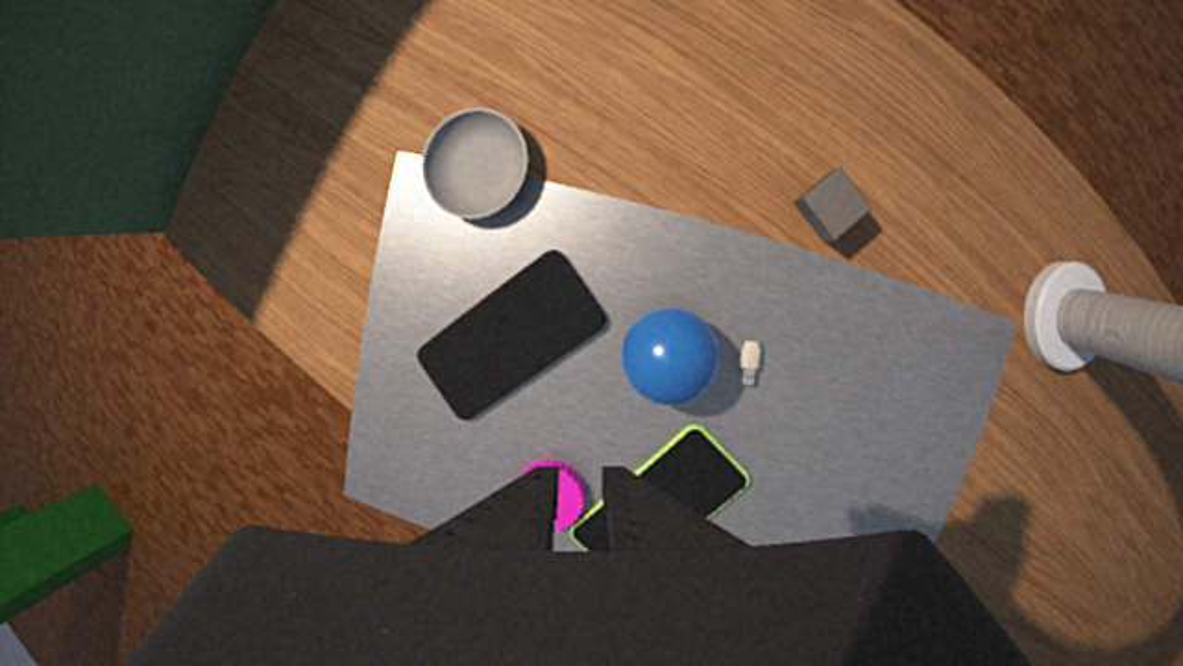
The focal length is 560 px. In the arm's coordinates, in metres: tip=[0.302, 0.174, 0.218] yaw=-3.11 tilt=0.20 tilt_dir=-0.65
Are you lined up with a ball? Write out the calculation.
Ball: pixel (670, 356)
Spot straight below the gripper: (639, 331)
Gap right in the image ≈ 0.021 m
Gap up in the image ≈ -0.013 m
Image right, in the arm's axes = (cos(yaw), sin(yaw)) = (cos(-3.11), sin(-3.11)) = (-1.000, -0.032)
Image up, in the arm's axes = (-sin(yaw), cos(yaw)) = (0.032, -1.000)
Move = gap right · image right + gap up · image up = 0.021 · (-1.000, -0.032) + (-0.013) · (0.032, -1.000) = (-0.021, 0.012) m
Goal = tip + move = (0.302, 0.174) + (-0.021, 0.012) = (0.281, 0.186) m
Distance to move = √((-0.021)² + 0.012²) = 0.024 m
Lined up (within 0.02 m)? 0.024 ≥ 0.02, so no
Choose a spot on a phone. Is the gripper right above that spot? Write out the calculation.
Phone: pixel (511, 335)
Spot straight below the gripper: (639, 331)
Gap right in the image ≈ -0.097 m
Gap up in the image ≈ -0.012 m
Image right, in the arm's axes = (cos(yaw), sin(yaw)) = (cos(-3.11), sin(-3.11)) = (-1.000, -0.032)
Image up, in the arm's axes = (-sin(yaw), cos(yaw)) = (0.032, -1.000)
Move = gap right · image right + gap up · image up = -0.097 · (-1.000, -0.032) + (-0.012) · (0.032, -1.000) = (0.097, 0.015) m
Goal = tip + move = (0.302, 0.174) + (0.097, 0.015) = (0.399, 0.189) m
Distance to move = √(0.097² + 0.015²) = 0.098 m
Lined up (within 0.02 m)? 0.098 ≥ 0.02, so no
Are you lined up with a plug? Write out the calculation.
Plug: pixel (749, 361)
Spot straight below the gripper: (639, 331)
Gap right in the image ≈ 0.078 m
Gap up in the image ≈ -0.025 m
Image right, in the arm's axes = (cos(yaw), sin(yaw)) = (cos(-3.11), sin(-3.11)) = (-1.000, -0.032)
Image up, in the arm's axes = (-sin(yaw), cos(yaw)) = (0.032, -1.000)
Move = gap right · image right + gap up · image up = 0.078 · (-1.000, -0.032) + (-0.025) · (0.032, -1.000) = (-0.079, 0.023) m
Goal = tip + move = (0.302, 0.174) + (-0.079, 0.023) = (0.223, 0.197) m
Distance to move = √((-0.079)² + 0.023²) = 0.082 m
Lined up (within 0.02 m)? 0.082 ≥ 0.02, so no
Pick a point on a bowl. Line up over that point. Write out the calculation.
Bowl: pixel (474, 163)
Spot straight below the gripper: (639, 331)
Gap right in the image ≈ -0.128 m
Gap up in the image ≈ 0.118 m
Image right, in the arm's axes = (cos(yaw), sin(yaw)) = (cos(-3.11), sin(-3.11)) = (-1.000, -0.032)
Image up, in the arm's axes = (-sin(yaw), cos(yaw)) = (0.032, -1.000)
Move = gap right · image right + gap up · image up = -0.128 · (-1.000, -0.032) + 0.118 · (0.032, -1.000) = (0.132, -0.114) m
Goal = tip + move = (0.302, 0.174) + (0.132, -0.114) = (0.434, 0.060) m
Distance to move = √(0.132² + (-0.114)²) = 0.174 m
Lined up to begin with (within 0.02 m)? 0.174 ≥ 0.02, so no
